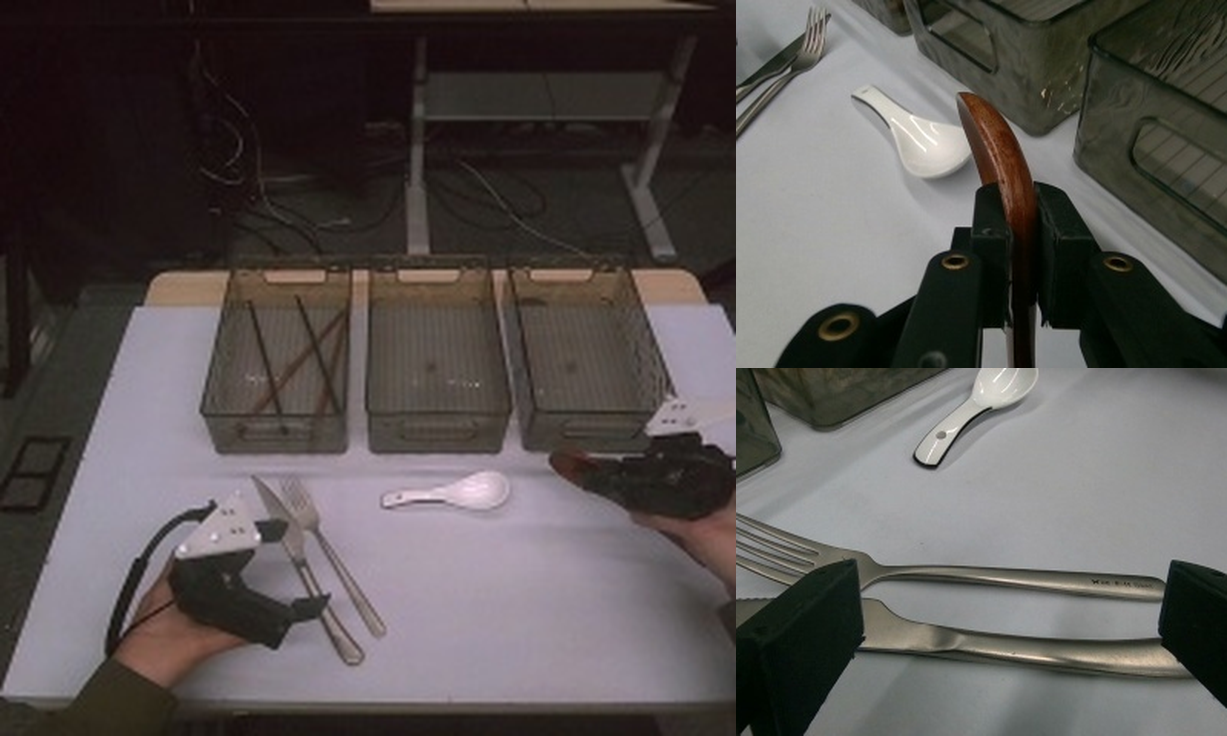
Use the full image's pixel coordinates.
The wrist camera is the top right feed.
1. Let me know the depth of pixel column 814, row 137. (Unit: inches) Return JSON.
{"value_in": 9.5}
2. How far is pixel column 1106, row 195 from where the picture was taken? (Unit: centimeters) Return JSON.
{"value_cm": 18.1}
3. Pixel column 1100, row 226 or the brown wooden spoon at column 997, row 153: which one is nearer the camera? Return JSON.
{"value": "brown wooden spoon at column 997, row 153"}
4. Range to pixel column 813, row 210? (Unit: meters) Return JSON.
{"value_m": 0.202}
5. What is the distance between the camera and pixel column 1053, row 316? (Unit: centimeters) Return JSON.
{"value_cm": 7.4}
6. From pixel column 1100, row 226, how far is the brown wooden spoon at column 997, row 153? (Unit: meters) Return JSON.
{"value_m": 0.102}
